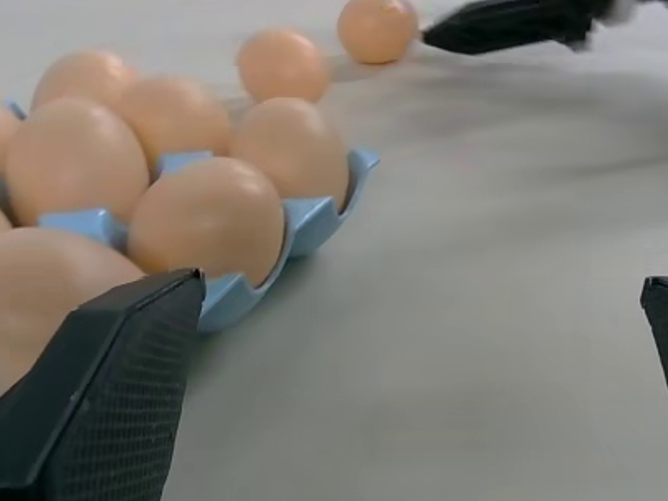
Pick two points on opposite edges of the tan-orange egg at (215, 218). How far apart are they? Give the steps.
Physical size ≈ 4.0 cm
Edges: (137, 208), (283, 227)
Size in pixels = √((283 - 137)² + (227 - 208)²) = 147 px
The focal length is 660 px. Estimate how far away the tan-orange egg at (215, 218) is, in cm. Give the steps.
Distance from the camera = focal length × physical size / size in pixels = 660 × 4.0 / 147 = 18.0 cm
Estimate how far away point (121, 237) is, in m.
0.185
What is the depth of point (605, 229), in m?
0.265
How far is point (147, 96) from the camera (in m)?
0.225
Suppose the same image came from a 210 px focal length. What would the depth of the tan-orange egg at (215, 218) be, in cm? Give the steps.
Distance from the camera = focal length × physical size / size in pixels = 210 × 4.0 / 147 = 5.7 cm
